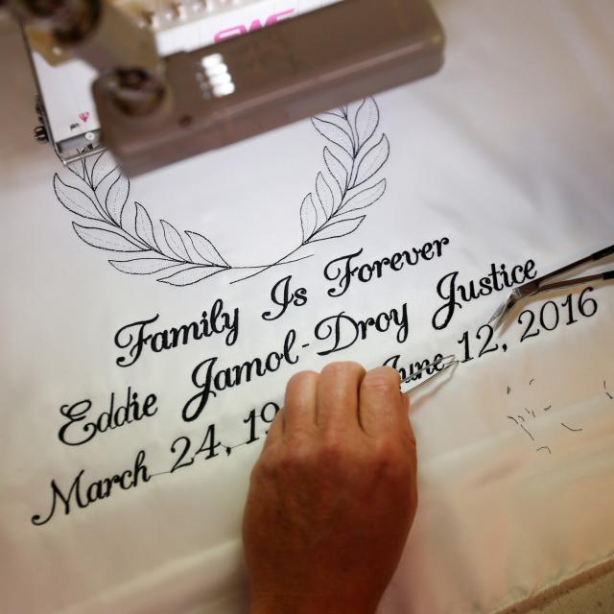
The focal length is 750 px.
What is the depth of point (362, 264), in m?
0.45
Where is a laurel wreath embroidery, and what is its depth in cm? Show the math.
Location: (194, 247)
Endpoints: (79, 236), (384, 164)
Size in the image = √((384 - 79)² + (236 - 164)²) = 313 px
Actual size ≈ 18.9 cm
Distance = focal length · actual size / size in the image = 750 · 18.9 / 313 = 45.3 cm
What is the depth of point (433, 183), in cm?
46.4
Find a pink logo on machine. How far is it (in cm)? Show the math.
Location: (252, 26)
Endpoints: (216, 38), (295, 11)
Size in the image = √((295 - 216)² + (38 - 11)²) = 83 px
Actual size ≈ 4.3 cm
Distance = focal length · actual size / size in the image = 750 · 4.3 / 83 = 38.9 cm
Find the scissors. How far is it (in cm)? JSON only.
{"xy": [608, 274], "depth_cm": 45.1}
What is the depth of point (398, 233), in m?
0.45
